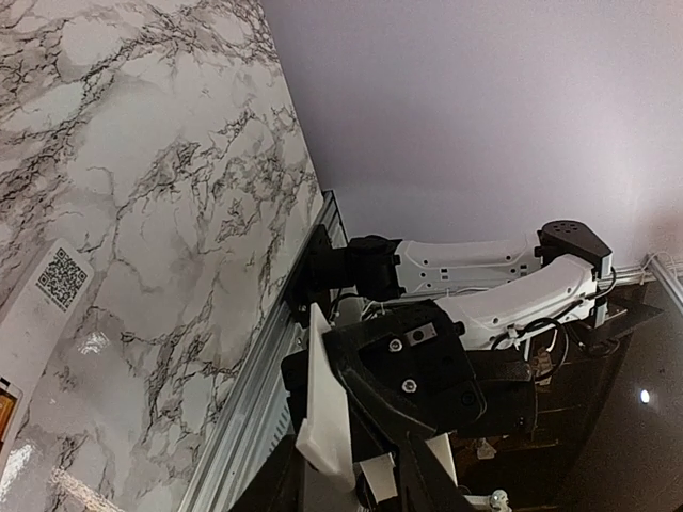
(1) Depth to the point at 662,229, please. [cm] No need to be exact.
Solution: It's 60 centimeters away.
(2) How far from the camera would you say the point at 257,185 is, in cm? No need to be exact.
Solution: The camera is 44 centimeters from the point at 257,185.
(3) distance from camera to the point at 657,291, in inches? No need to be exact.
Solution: Its depth is about 26 inches.
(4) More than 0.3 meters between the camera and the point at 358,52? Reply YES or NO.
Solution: YES
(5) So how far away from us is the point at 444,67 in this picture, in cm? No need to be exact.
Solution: It's about 54 centimeters away.
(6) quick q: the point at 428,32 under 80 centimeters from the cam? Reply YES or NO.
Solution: YES
